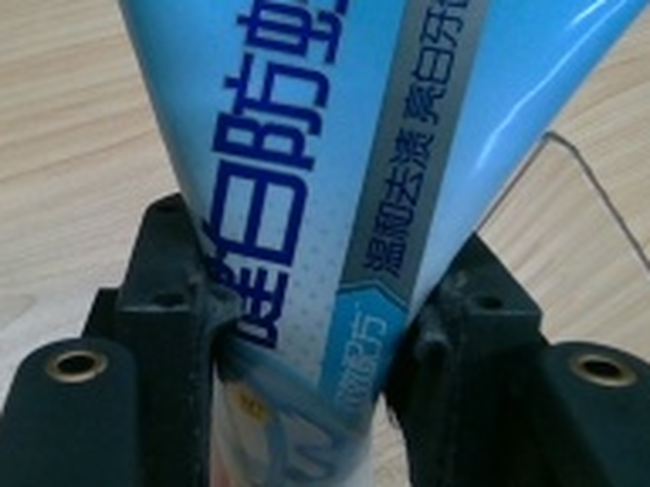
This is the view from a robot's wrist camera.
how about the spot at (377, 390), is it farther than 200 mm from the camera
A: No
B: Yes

A

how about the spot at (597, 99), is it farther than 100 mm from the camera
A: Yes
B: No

A

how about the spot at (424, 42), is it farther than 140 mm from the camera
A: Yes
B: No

B

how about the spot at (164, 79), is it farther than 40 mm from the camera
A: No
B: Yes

B

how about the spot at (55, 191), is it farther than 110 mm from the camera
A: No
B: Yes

B

